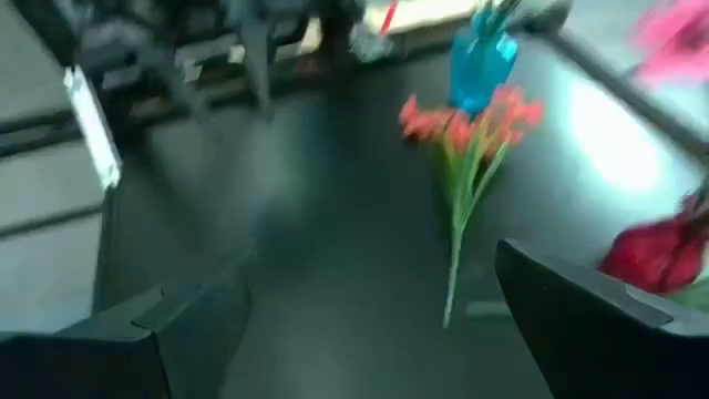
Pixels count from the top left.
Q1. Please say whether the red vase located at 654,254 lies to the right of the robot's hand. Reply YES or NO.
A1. YES

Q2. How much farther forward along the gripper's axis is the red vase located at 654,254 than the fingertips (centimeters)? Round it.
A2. Around 20 cm

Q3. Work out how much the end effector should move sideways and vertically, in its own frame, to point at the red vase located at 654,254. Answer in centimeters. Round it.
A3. 28 cm to the right, 11 cm down

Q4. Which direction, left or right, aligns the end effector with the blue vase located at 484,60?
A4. Right

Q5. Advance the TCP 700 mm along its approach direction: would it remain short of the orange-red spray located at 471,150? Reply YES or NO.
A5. NO

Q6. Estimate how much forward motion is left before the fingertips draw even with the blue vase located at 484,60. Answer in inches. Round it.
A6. Around 16 in

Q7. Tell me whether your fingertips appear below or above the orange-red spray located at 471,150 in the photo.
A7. Below

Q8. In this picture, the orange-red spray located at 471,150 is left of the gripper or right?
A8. Right

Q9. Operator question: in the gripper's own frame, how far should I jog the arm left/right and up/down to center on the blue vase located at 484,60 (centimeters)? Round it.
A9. 16 cm to the right, 6 cm up

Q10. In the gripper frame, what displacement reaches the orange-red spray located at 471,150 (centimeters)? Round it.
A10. 14 cm to the right, 5 cm down, 34 cm forward

